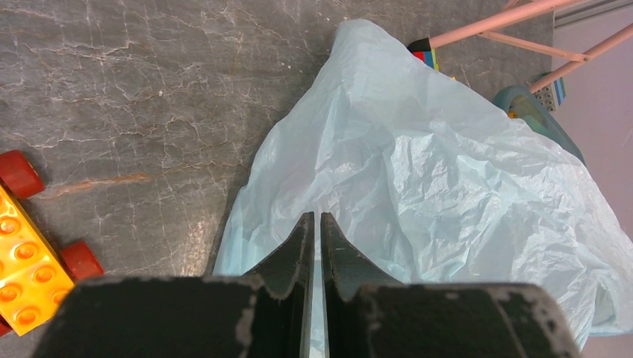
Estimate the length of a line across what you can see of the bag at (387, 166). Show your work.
True size ~ 29.9 cm
Edges: (263, 141), (612, 211)
Apparent size = sqrt((612 - 263)**2 + (211 - 141)**2) = 356 px
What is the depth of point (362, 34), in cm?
27.0
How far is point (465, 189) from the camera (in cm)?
21.5
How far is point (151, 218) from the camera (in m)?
0.238
